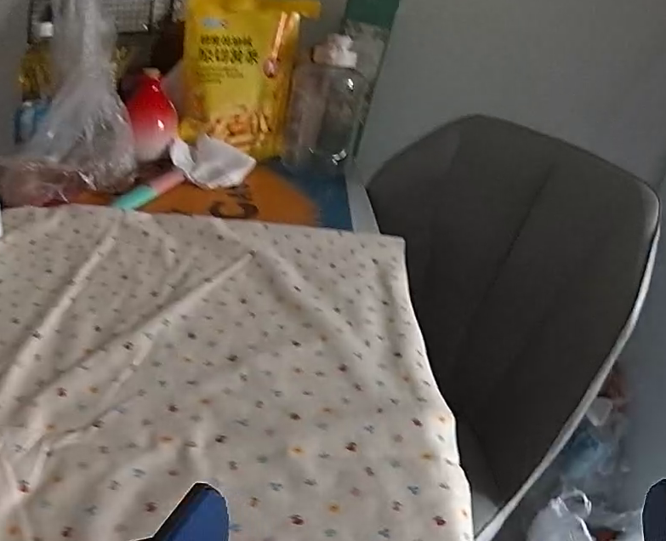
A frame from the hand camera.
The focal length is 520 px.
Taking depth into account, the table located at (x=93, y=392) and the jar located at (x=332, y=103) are 59.6 cm apart.
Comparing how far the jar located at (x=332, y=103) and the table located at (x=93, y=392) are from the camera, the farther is the jar.
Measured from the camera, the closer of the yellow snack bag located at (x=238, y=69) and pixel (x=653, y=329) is the yellow snack bag located at (x=238, y=69).
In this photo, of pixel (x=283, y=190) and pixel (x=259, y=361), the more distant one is pixel (x=283, y=190).
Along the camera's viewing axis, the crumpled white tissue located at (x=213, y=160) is 79.5 cm out.
